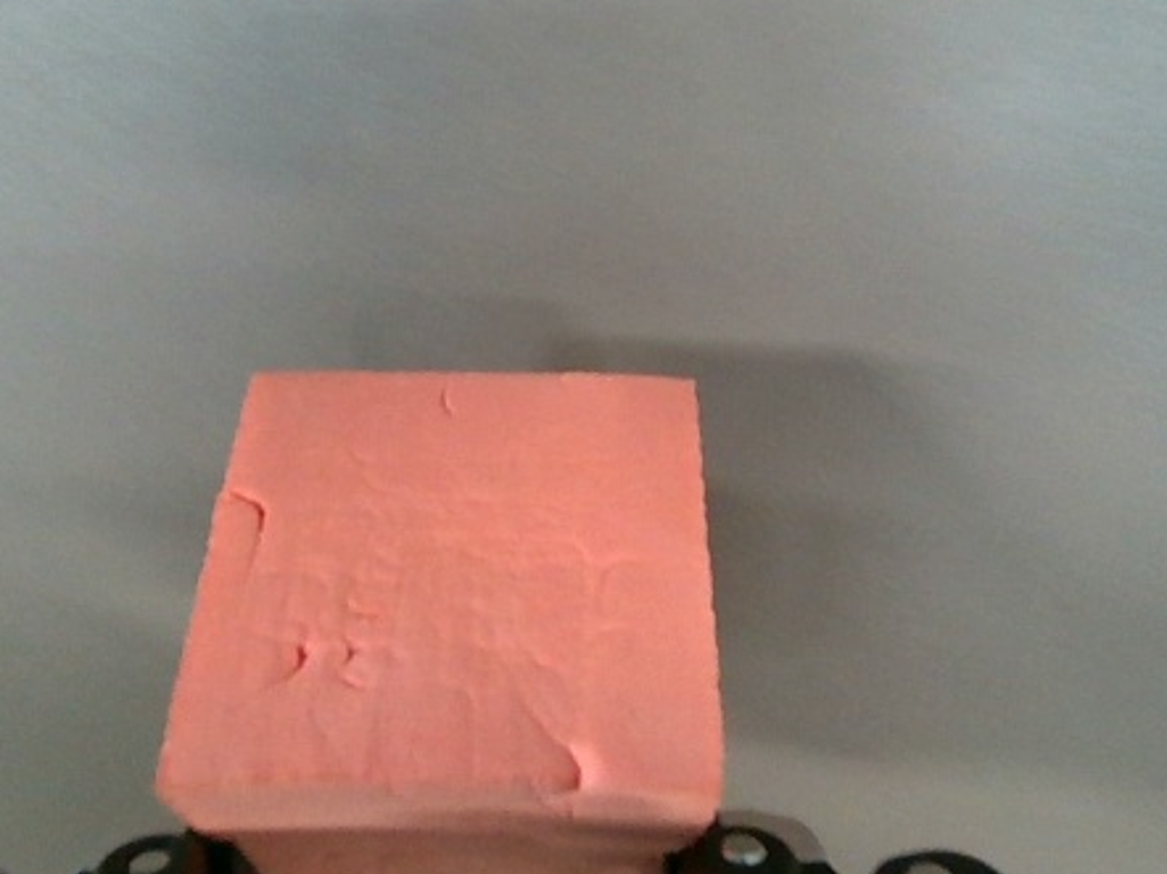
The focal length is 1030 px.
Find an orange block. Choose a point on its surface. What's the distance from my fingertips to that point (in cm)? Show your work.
Where the fingertips would meet: pixel (470, 759), depth ≈ 16.4 cm
Orange block: pixel (444, 719), depth ≈ 11.0 cm
Forward = object depth − fingertip depth = 11.0 − 16.4 = -5.4 cm
Right of the fingertips ≈ 0.1 cm
Down from the fingertips ≈ -2.4 cm
Distance = √(forward² + right² + down²) = √((-5.4)² + 0.1² + (-2.4)²) = 5.9 cm
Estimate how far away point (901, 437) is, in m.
0.185
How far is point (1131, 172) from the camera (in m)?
0.163
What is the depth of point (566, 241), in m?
0.191
